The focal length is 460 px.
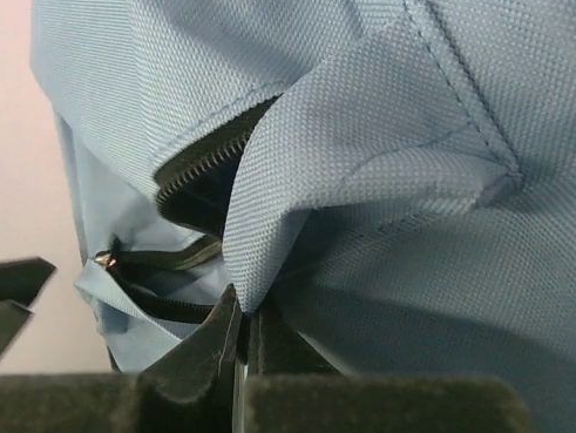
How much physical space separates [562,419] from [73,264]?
2.081 feet

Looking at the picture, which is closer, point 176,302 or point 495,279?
point 495,279

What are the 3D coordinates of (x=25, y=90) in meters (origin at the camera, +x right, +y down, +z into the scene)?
(-0.318, -0.152, 0.547)

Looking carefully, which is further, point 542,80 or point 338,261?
point 338,261

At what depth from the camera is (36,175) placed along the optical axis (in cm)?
57.1

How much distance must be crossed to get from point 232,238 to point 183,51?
0.147ft

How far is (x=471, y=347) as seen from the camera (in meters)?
0.10

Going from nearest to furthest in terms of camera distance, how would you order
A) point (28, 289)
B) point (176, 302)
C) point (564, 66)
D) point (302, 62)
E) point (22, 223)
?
point (564, 66), point (302, 62), point (176, 302), point (28, 289), point (22, 223)

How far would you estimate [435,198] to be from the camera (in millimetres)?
85

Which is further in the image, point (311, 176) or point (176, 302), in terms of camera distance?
point (176, 302)

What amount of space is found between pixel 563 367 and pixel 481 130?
48 mm

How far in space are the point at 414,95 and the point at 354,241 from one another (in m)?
0.04

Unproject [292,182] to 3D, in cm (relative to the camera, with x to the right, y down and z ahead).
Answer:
(0.1, -0.6, 8.8)

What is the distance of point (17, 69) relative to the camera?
1.768 feet

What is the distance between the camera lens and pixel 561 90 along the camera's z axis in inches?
3.08

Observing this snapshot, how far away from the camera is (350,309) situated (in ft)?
0.38

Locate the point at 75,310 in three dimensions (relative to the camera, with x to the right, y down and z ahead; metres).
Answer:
(-0.301, 0.133, 0.635)

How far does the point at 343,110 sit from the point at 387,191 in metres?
0.02

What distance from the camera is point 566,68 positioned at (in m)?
0.08

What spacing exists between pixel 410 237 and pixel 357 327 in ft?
0.10

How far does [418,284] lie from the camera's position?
0.10 m

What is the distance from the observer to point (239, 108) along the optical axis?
0.328 feet

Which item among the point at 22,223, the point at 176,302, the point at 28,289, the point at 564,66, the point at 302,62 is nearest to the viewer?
the point at 564,66
